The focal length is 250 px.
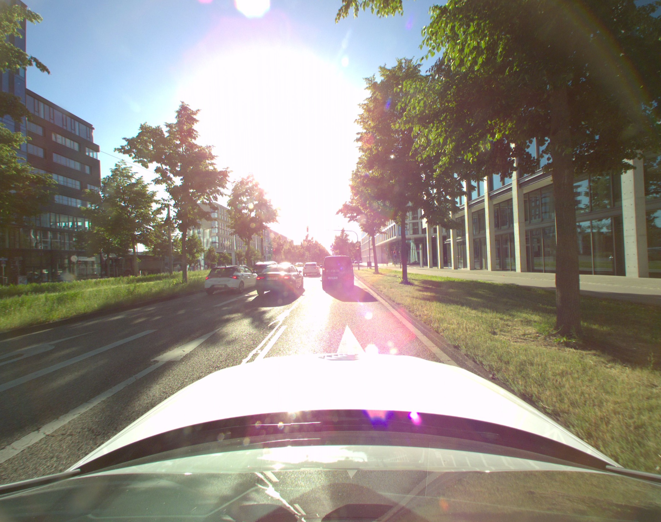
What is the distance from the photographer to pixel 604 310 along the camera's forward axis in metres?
5.88

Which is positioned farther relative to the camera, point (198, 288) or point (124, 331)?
point (198, 288)

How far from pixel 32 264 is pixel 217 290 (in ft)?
149

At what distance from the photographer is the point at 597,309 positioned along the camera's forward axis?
6.00 metres

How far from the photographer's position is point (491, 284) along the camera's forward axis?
1162 centimetres

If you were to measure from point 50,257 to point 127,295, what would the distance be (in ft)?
155

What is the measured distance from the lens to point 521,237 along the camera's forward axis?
19.4m

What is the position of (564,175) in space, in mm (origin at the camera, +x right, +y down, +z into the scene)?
(3702, -1331, 3996)

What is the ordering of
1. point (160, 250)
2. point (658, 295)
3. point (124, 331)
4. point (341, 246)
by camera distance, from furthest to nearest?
1. point (341, 246)
2. point (160, 250)
3. point (658, 295)
4. point (124, 331)

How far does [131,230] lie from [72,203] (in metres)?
35.4

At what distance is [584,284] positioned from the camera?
1056 cm

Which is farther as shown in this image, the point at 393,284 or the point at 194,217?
the point at 194,217

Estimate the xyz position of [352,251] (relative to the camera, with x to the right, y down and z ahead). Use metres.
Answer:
(5.65, -2.55, 78.71)

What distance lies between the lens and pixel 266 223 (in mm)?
23453

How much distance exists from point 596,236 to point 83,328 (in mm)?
25111

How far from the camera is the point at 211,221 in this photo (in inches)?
589

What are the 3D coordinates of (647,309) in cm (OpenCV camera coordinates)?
(789, 124, 625)

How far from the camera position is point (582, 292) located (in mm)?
8673

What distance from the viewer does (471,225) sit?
26925mm

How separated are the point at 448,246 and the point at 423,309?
33412mm

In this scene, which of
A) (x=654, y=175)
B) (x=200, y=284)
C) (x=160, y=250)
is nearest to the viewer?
(x=200, y=284)

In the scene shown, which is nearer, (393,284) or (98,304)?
(98,304)

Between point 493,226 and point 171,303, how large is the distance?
2568 cm
